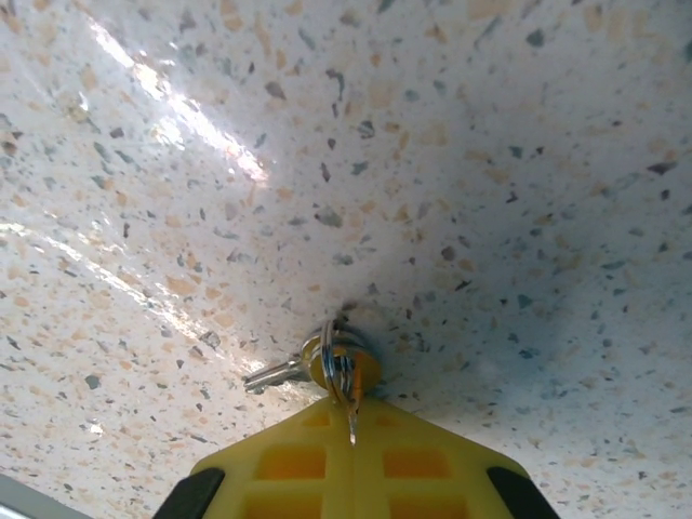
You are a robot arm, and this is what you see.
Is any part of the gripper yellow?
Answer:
Yes, the gripper at the bottom of the frame is yellow.
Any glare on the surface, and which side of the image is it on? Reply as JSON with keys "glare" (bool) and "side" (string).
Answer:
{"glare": true, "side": "left"}
Is the key near [273, 376] further away from the camera than the surface at [37, 467]?
Answer:
no
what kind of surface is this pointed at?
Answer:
A pale, speckled terrazzo-like surface
Is the surface at [597, 354] nearer than 37 mm to the camera or not?
Answer:
no
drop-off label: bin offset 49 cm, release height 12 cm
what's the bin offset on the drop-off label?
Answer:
49 cm
